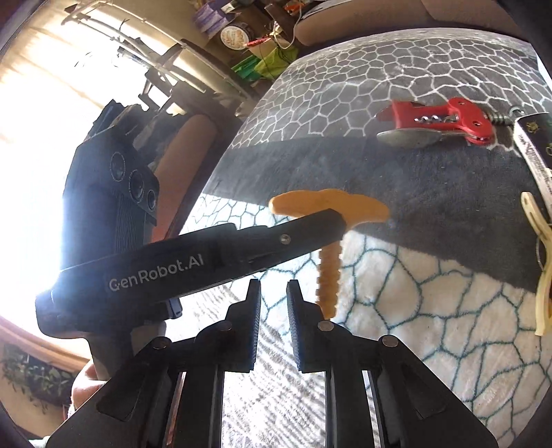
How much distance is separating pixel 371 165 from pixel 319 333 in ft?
0.455

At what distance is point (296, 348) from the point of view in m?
0.072

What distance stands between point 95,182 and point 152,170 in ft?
2.533

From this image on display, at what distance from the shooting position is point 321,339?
0.072 meters

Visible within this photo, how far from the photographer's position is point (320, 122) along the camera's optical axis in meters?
0.222

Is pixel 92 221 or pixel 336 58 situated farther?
pixel 336 58

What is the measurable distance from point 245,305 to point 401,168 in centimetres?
14.5

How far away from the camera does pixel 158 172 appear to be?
703 mm

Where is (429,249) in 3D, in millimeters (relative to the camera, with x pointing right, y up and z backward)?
(97, -13, -103)

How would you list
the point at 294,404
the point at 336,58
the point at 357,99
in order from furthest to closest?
the point at 336,58
the point at 357,99
the point at 294,404

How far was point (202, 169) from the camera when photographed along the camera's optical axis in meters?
0.782

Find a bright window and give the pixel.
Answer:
(35, 138)

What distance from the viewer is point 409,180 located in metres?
0.128

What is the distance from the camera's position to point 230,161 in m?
0.335

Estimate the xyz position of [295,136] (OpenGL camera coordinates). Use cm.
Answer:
(2.9, 11.3, -24.2)

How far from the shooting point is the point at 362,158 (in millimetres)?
164

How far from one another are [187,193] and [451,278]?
2.679ft

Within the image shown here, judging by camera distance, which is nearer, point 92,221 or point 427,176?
point 92,221
